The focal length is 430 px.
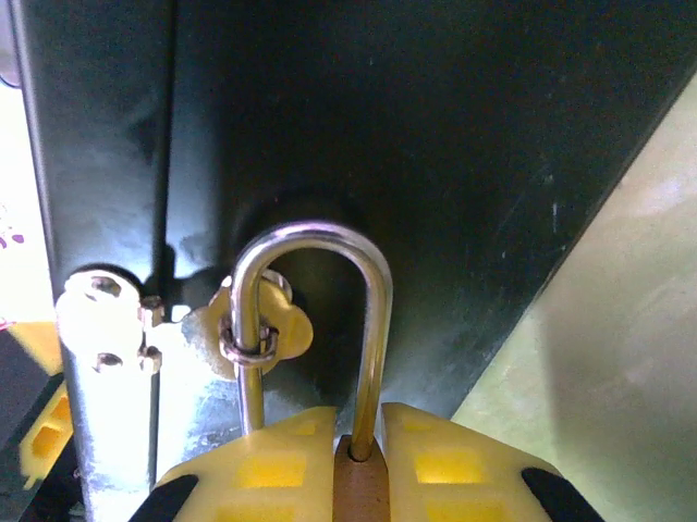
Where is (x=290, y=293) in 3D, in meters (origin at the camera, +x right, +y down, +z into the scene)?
(-0.011, 0.006, 0.077)

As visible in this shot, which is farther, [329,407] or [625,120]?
[329,407]

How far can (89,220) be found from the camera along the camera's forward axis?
0.07 meters

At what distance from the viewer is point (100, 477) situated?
11.7 centimetres

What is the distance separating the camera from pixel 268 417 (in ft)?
0.32

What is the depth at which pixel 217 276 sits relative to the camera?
75mm

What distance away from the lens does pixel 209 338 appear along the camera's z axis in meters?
0.08

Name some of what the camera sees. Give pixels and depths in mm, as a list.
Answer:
- brass hasp (258, 340): 76 mm
- padlock (362, 487): 78 mm

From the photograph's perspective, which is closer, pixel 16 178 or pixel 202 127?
pixel 202 127

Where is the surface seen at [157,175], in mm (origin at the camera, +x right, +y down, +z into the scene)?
(-29, -13, 63)

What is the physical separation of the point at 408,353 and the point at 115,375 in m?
0.06

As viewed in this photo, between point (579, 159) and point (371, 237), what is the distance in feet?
0.12

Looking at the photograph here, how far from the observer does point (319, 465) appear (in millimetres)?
67

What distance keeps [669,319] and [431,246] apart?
0.124 feet

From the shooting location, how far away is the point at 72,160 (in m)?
0.06

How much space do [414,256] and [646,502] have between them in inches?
2.07

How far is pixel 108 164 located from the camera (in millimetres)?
62

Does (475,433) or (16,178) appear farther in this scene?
(16,178)
